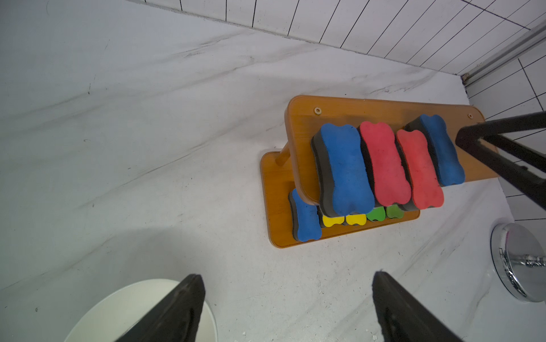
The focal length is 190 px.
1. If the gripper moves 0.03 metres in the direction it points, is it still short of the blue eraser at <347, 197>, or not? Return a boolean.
true
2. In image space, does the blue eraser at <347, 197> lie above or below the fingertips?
In the shot, the blue eraser at <347, 197> is above the fingertips.
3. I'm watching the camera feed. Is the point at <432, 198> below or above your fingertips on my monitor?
The point at <432, 198> appears above the fingertips in the camera image.
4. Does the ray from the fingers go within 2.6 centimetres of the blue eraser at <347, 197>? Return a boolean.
false
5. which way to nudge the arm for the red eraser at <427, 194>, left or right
Hmm, right.
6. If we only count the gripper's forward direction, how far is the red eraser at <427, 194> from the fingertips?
Around 8 centimetres forward.
